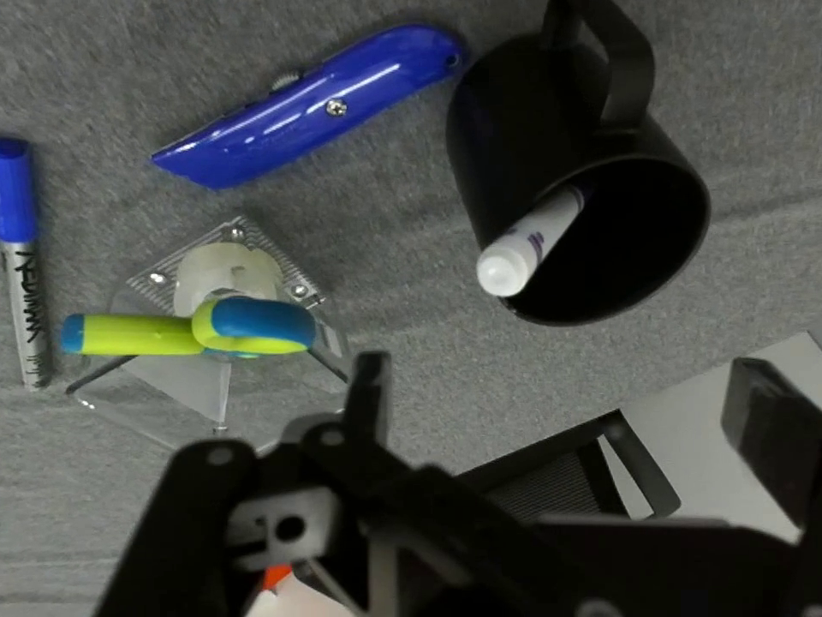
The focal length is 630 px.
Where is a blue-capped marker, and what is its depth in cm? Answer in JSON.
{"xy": [4, 152], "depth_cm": 26.1}
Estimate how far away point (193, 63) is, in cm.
26.0
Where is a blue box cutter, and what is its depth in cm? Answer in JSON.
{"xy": [408, 56], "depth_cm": 26.5}
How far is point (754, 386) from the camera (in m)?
0.147
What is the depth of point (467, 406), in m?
0.507
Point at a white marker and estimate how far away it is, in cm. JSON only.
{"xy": [510, 260], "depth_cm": 18.5}
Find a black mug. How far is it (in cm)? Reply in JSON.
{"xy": [552, 127], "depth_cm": 22.7}
